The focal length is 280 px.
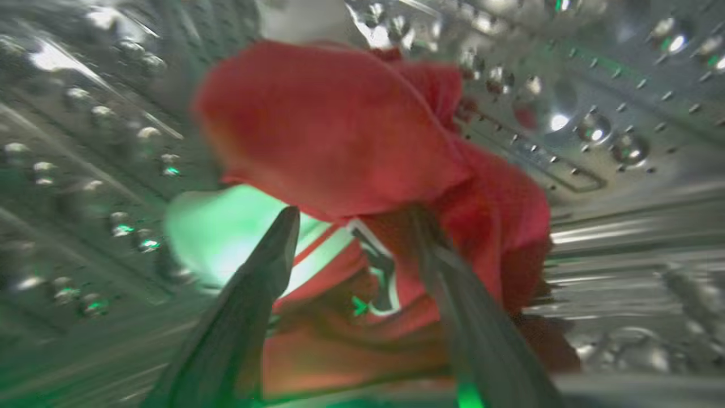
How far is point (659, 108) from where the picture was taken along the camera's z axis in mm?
178

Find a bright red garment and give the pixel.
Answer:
(340,124)

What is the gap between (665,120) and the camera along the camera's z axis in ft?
0.592
